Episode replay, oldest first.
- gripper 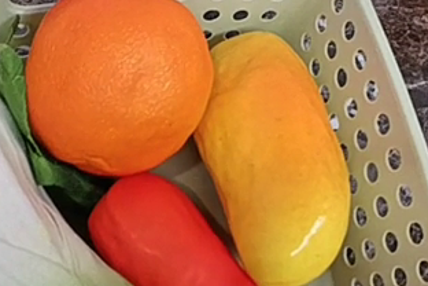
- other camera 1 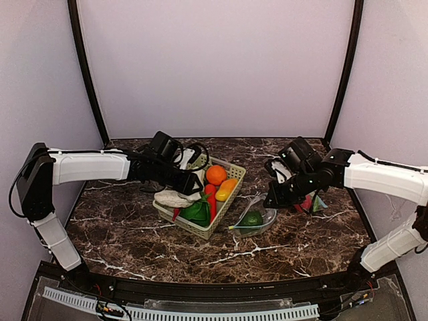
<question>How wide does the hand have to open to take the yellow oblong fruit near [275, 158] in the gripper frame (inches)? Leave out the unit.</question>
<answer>2.1</answer>
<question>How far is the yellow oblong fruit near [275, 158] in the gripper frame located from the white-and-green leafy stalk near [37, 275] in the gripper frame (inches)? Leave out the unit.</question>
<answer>3.8</answer>
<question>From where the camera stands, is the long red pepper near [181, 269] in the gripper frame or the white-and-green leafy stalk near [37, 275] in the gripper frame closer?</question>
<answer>white-and-green leafy stalk</answer>
